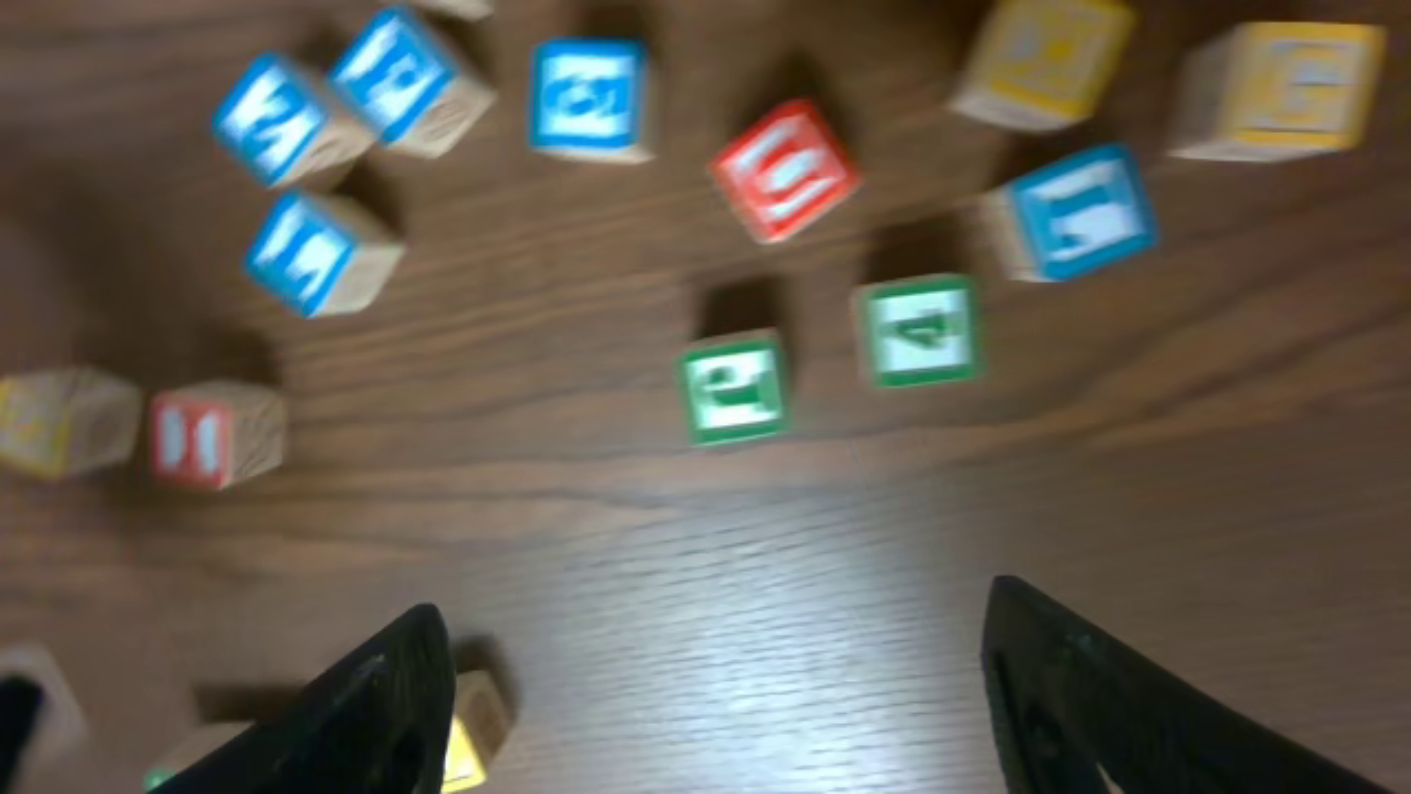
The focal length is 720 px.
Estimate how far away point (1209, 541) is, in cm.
23.8
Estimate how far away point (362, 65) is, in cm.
21.8
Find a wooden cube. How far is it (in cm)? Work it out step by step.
Position in the image: (71, 409)
Opposite edges: (71, 369), (71, 475)
Span in the image = 475 - 369 = 106 px
Physical span: about 4.1 cm
Distance = focal length * physical span / span in the image = 720 * 4.1 / 106 = 27.8 cm
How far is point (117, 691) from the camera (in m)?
0.316
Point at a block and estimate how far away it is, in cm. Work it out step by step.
Position in the image: (1037, 78)
Opposite edges: (981, 34), (1106, 84)
Span in the image = sqrt((1106 - 981)^2 + (84 - 34)^2) = 135 px
Physical span: about 3.6 cm
Distance = focal length * physical span / span in the image = 720 * 3.6 / 135 = 19.2 cm
